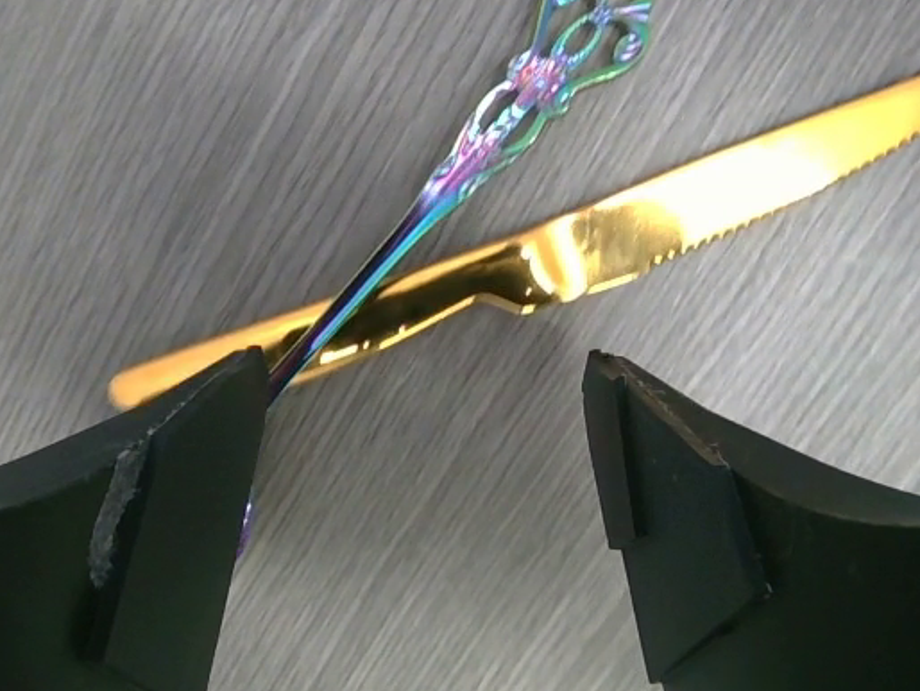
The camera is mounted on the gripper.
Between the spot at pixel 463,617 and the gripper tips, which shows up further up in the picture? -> The gripper tips are further up in the picture.
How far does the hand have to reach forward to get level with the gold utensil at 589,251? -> It's 3.0 centimeters.
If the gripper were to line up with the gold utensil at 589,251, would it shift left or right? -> It's right for the gold utensil at 589,251.
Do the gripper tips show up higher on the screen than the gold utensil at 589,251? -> No.
